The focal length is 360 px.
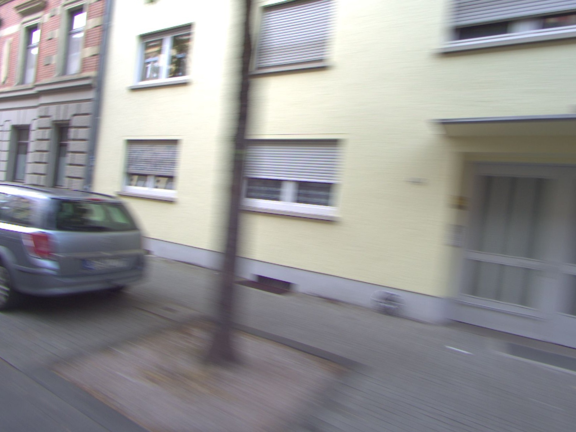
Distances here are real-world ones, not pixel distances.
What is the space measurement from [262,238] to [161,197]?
3.17 meters

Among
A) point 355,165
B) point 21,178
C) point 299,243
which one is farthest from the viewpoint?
point 21,178

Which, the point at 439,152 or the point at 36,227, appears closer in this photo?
the point at 36,227

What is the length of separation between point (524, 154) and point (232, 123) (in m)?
4.56

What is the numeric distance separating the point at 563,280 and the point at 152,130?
9.13m

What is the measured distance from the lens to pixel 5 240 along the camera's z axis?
406 cm

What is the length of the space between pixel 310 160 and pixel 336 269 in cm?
212

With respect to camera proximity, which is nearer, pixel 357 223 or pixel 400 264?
pixel 400 264

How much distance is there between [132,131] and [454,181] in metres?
8.15

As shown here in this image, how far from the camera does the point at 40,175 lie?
11.8 m

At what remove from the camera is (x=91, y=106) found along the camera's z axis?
34.5 ft

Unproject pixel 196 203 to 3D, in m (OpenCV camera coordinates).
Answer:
(-2.18, -0.27, 8.37)

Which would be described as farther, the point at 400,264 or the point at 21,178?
the point at 21,178

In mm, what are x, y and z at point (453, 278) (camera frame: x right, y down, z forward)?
(2699, 984, 5838)

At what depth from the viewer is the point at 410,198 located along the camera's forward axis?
5.99 meters

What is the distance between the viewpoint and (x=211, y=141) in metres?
8.24

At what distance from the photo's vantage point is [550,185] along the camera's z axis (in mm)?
5408

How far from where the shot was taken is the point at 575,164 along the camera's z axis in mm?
5217

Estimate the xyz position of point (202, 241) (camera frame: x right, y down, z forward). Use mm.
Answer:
(-1980, 565, 8200)

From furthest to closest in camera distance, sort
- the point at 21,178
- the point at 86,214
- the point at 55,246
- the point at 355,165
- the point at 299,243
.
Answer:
the point at 21,178, the point at 299,243, the point at 355,165, the point at 86,214, the point at 55,246

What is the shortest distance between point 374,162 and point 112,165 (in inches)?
296

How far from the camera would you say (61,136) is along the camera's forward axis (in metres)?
11.8

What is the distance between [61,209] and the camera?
410cm
